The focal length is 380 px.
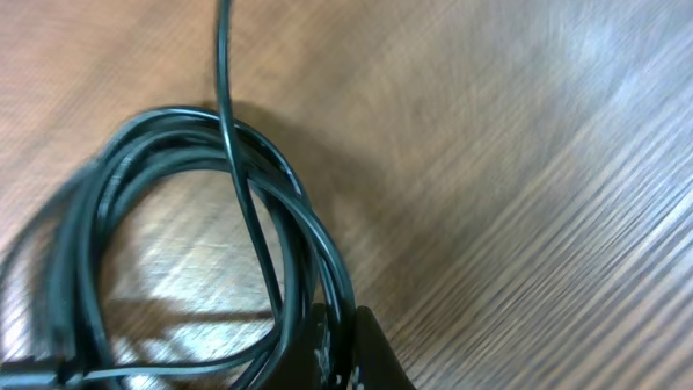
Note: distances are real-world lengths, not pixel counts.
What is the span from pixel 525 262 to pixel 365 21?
9.6 centimetres

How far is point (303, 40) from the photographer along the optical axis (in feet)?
0.430

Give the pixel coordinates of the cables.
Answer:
(319,244)

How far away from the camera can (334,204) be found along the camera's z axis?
125 millimetres

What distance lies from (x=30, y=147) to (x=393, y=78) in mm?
136

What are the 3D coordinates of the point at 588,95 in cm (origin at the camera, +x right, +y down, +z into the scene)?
(7.7, -3.2, 12.0)

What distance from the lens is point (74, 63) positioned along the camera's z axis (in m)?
0.140

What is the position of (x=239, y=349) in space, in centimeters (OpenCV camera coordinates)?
(-3.5, 5.0, 12.2)

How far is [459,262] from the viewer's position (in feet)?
0.391

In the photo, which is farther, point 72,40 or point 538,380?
point 72,40

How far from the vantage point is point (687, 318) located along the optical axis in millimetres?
111

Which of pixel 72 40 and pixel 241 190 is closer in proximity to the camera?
pixel 241 190

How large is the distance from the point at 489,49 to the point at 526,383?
106 mm

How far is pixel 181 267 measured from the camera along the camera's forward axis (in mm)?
126

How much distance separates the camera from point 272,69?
13.1 centimetres

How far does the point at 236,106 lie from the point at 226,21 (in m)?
0.032

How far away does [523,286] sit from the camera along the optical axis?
117 mm
